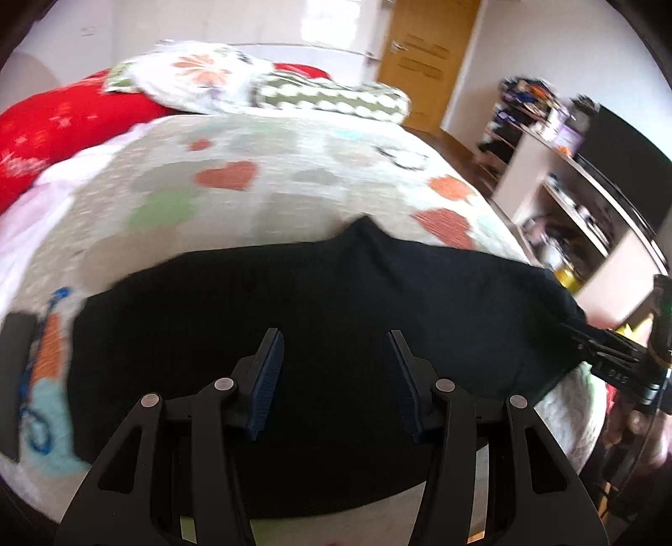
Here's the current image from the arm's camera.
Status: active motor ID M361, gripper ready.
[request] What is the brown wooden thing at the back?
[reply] A door.
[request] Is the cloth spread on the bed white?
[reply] No, it's black.
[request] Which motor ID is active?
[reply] The active motor ID is M361.
[request] Find the distance between the heart-patterned cover located at (234, 176) and point (472, 302). Write numbers in words.
[reply] One foot
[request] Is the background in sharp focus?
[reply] No, the background looks soft and somewhat blurry.
